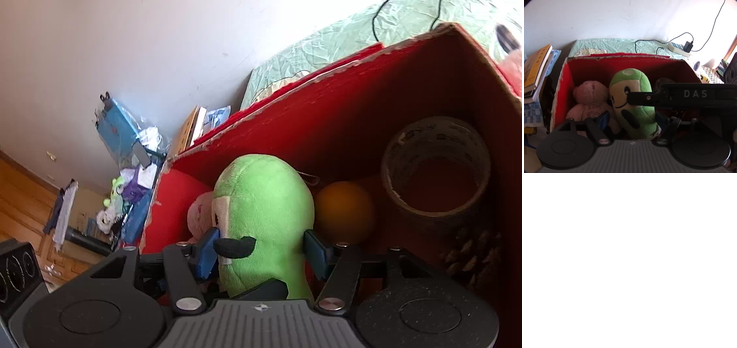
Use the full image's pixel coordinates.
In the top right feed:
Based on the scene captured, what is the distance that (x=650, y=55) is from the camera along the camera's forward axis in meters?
0.211

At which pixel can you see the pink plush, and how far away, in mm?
(589, 98), 149 mm

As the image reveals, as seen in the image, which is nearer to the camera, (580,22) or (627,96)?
(627,96)

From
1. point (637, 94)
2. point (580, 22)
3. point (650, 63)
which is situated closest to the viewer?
point (637, 94)

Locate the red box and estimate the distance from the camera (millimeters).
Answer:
(564, 85), 131 millimeters

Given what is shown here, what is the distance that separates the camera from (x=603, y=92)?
161mm

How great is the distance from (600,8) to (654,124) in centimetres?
52.9

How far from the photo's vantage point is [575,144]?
1.98 inches

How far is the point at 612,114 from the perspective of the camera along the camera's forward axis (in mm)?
153

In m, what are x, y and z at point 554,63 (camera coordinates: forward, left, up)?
(0.328, 0.361, 0.114)

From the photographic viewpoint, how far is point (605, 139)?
6.2 centimetres

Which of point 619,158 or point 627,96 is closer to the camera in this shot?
point 619,158

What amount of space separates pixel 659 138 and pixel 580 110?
129 millimetres

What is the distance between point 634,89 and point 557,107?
0.367ft

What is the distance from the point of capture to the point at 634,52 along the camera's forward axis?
0.446 m

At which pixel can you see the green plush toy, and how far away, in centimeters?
(645, 118), 13.7 centimeters

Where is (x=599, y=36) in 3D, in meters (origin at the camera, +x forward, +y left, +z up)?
(0.474, 0.189, 0.288)

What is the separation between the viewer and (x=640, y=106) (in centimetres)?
13.8

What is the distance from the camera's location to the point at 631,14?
1.369ft

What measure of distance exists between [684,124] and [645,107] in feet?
0.215
